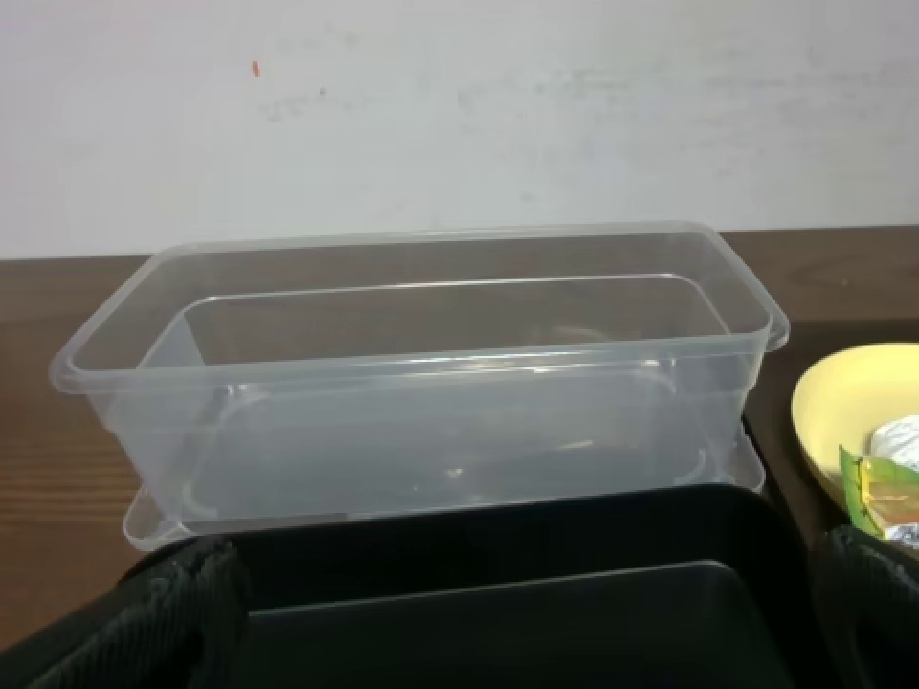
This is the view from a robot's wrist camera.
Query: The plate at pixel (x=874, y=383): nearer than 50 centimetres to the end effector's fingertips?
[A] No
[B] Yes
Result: B
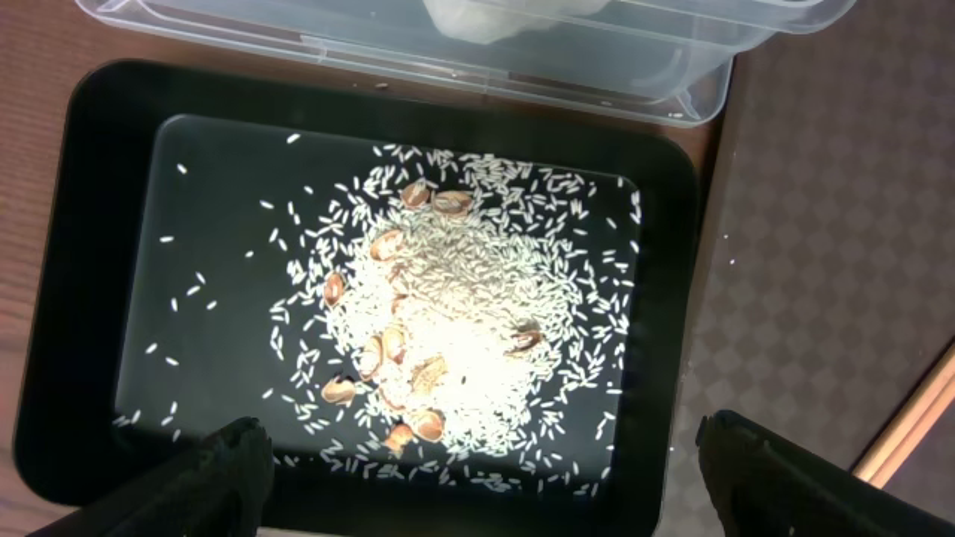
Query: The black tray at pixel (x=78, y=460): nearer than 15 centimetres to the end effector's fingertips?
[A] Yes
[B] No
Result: B
